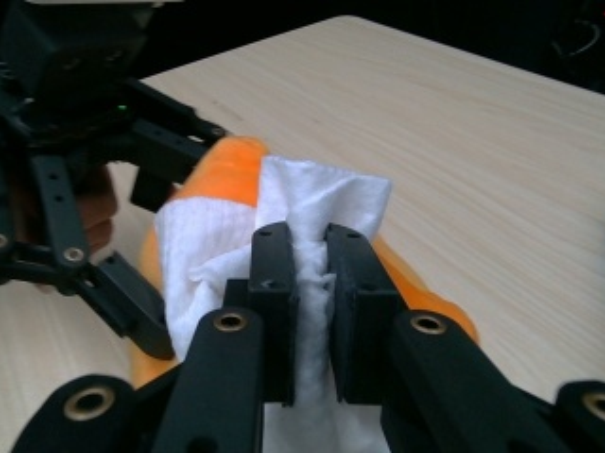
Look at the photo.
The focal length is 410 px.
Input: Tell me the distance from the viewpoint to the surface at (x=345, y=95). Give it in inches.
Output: Roughly 18.0 in.
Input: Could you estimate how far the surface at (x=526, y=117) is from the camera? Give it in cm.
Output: Looks like 42.0 cm.
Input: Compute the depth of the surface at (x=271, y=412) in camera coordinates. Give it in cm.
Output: Looks like 8.6 cm.
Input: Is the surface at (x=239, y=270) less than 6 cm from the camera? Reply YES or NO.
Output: NO
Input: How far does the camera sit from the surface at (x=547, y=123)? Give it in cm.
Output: 41.2 cm or so.
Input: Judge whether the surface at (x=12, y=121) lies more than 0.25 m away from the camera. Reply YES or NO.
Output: NO
